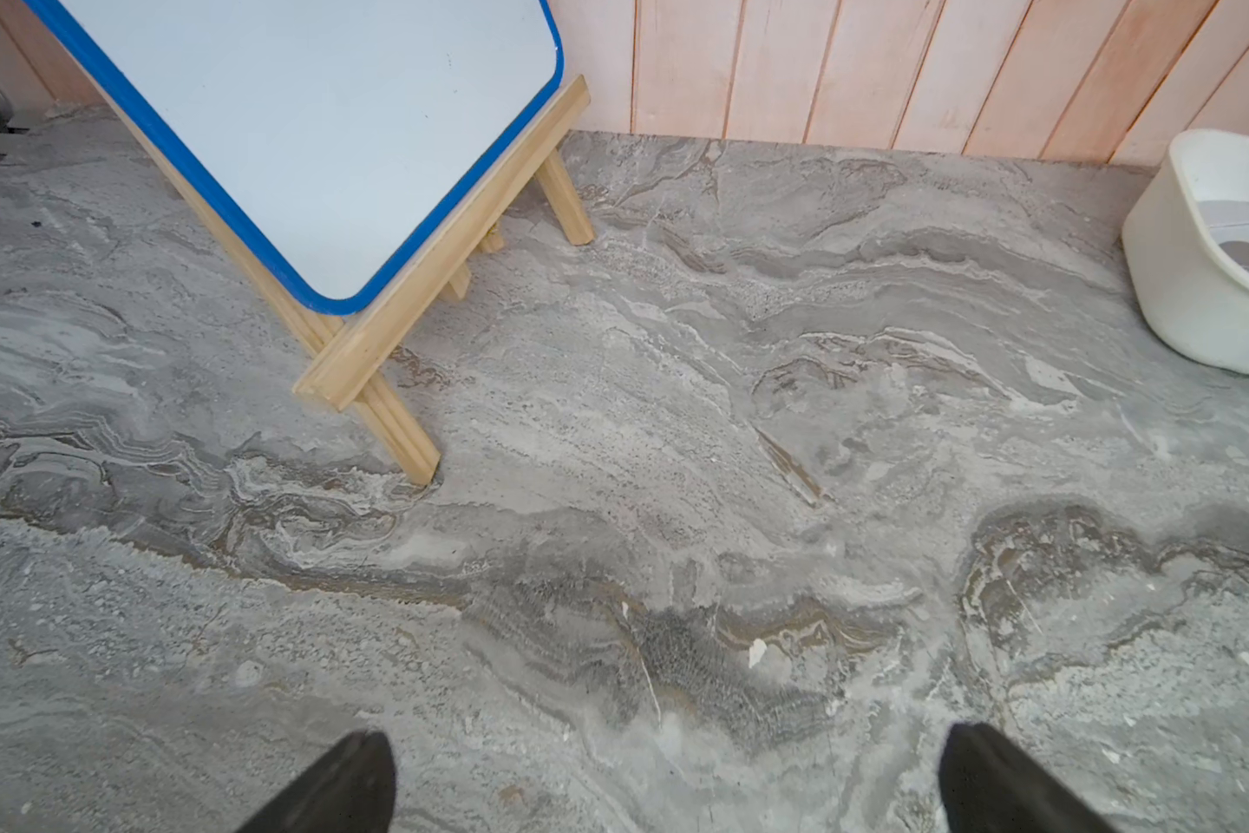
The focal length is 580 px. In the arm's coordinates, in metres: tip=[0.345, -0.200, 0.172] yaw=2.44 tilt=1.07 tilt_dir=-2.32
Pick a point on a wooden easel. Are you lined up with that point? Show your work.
Wooden easel: pixel (349, 345)
Where the gripper would land if lowered vertically: (634, 802)
Gap right in the image: about -0.115 m
Gap up in the image: about 0.133 m
Image right, in the arm's axes = (cos(yaw), sin(yaw)) = (cos(2.44), sin(2.44)) = (-0.764, 0.645)
Image up, in the arm's axes = (-sin(yaw), cos(yaw)) = (-0.645, -0.764)
Move = gap right * image right + gap up * image up = -0.115 * (-0.764, 0.645) + 0.133 * (-0.645, -0.764) = (0.002, -0.176) m
Target = tip + move = (0.345, -0.200) + (0.002, -0.176) = (0.347, -0.376) m
Distance to move = sqrt(0.002^2 + (-0.176)^2) = 0.176 m
Lined up (within 0.02 m)? 0.176 >= 0.02, so no
